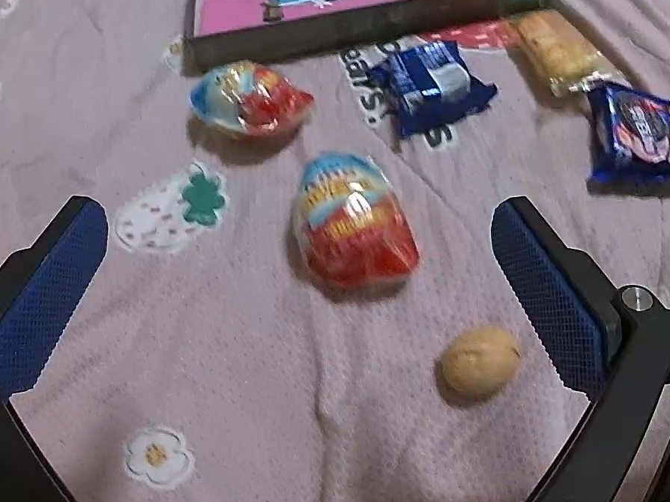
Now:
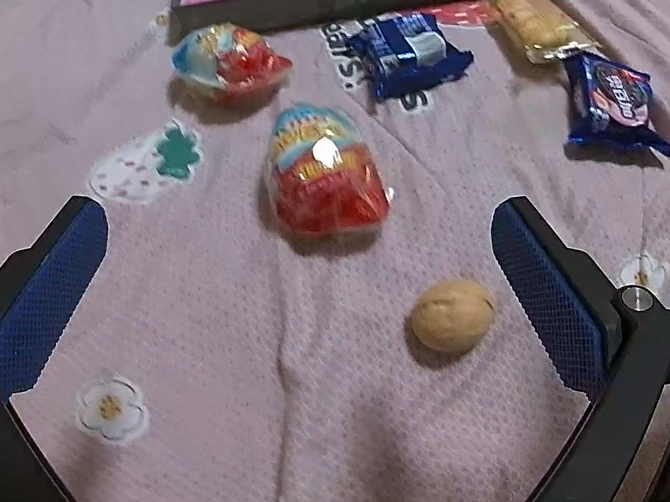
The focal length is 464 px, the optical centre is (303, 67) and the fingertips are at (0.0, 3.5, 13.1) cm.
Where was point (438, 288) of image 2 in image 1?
[468, 337]
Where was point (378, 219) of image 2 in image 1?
[408, 269]
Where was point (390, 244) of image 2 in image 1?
[418, 289]
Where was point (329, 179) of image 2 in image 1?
[361, 236]
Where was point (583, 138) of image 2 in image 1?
[606, 174]
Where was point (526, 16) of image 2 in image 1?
[549, 44]
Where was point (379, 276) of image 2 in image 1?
[409, 322]
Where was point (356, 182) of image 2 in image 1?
[387, 237]
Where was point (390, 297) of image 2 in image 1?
[420, 342]
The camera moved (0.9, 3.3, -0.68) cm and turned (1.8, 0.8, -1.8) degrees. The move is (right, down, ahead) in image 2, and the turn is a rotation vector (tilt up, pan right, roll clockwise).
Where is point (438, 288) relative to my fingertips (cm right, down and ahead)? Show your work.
Same point in image 1: (468, 337)
Lens distortion: too large to triangulate
Depth by eye: about 17.0 cm
Right of the camera: about 5.6 cm
Down from the camera: about 9.2 cm
Offset = (right, down, depth) - fingertips = (5.6, 9.2, 17.0) - (0.0, 3.5, 13.1) = (5.6, 5.7, 3.9) cm
Between the fingers? no
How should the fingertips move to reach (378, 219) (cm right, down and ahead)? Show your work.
Same point in image 1: (408, 269)
Lens distortion: too large to triangulate
Depth by eye: about 20.3 cm
Right of the camera: about 3.4 cm
Down from the camera: about 7.0 cm
Offset = (right, down, depth) - fingertips = (3.4, 7.0, 20.3) - (0.0, 3.5, 13.1) = (3.4, 3.5, 7.2) cm
Between the fingers? no
